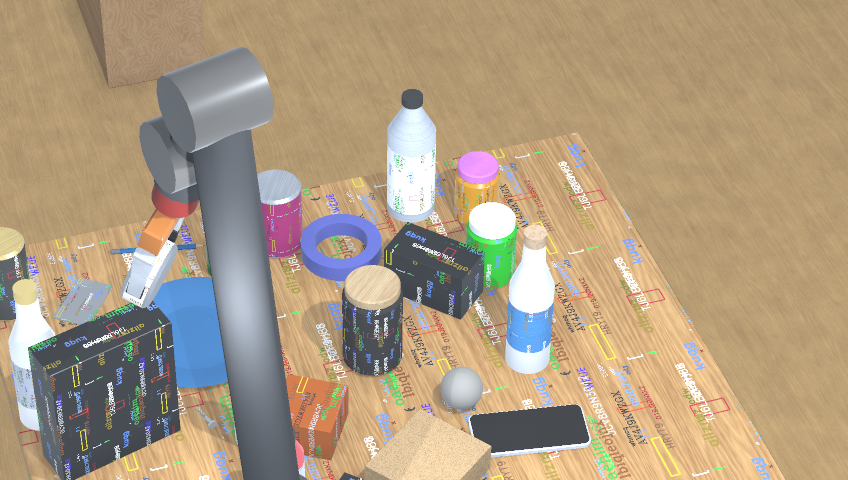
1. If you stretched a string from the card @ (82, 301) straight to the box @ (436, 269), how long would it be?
Close to 0.50 m.
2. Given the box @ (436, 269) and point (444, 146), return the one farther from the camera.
point (444, 146)
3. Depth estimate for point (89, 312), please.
Depth: 3.11 m.
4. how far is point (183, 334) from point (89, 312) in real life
Estimated: 0.14 m.
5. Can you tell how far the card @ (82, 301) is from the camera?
About 3.13 m from the camera.
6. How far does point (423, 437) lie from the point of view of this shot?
About 2.89 m.
